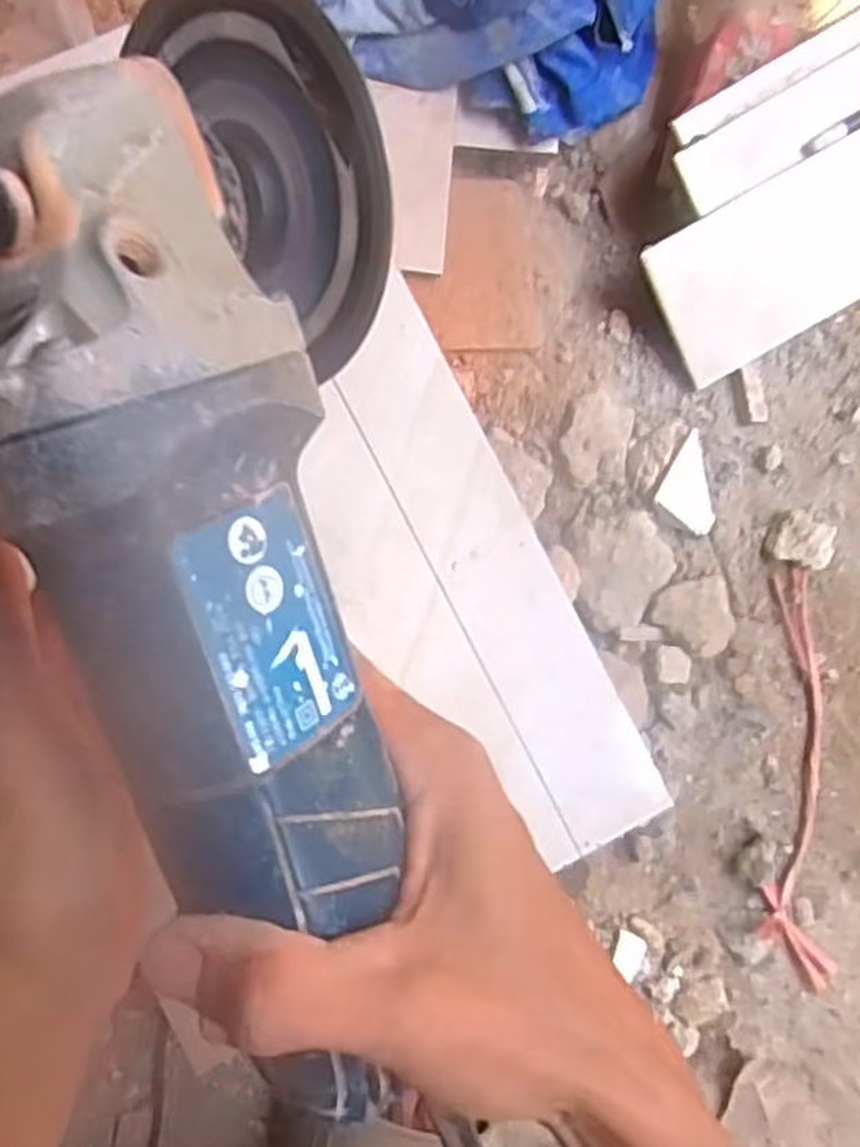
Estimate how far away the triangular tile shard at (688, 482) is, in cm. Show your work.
Endpoints: (689, 431), (708, 534)
Real size ≈ 6.8 cm
Apparent size = √((708 − 689)² + (534 − 431)²) = 105 px
Focal length ≈ 860 px
Distance = focal length × real size ÷ apparent size = 860 × 6.8 ÷ 105 = 55.7 cm
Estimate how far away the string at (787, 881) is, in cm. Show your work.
Endpoints: (789, 565), (805, 986)
Real size ≈ 26.6 cm
Apparent size = √((805 − 789)² + (986 − 565)²) = 421 px
Distance = focal length × real size ÷ apparent size = 860 × 26.6 ÷ 421 = 54.3 cm
